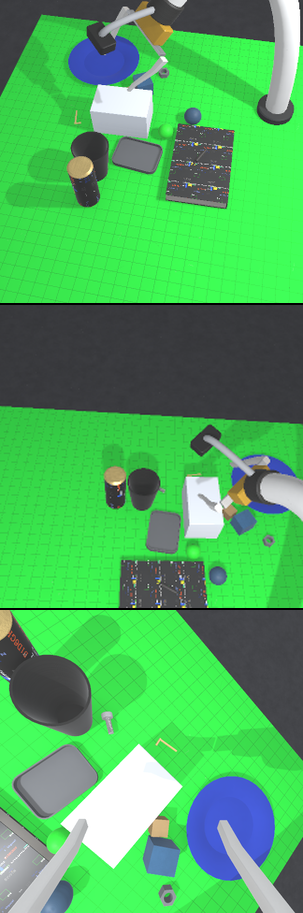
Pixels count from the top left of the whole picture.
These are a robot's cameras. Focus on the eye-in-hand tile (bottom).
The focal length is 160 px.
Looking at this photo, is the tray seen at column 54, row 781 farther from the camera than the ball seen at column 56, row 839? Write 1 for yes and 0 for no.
1
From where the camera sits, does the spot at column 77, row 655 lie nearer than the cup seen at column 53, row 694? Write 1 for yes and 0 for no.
0
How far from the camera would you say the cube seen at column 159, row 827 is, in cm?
I'd say 27 cm.
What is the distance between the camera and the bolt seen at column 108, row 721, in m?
I'd estimate 0.28 m.
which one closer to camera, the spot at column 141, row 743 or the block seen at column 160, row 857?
That's the block seen at column 160, row 857.
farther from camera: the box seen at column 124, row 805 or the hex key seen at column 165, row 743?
The more distant is the hex key.
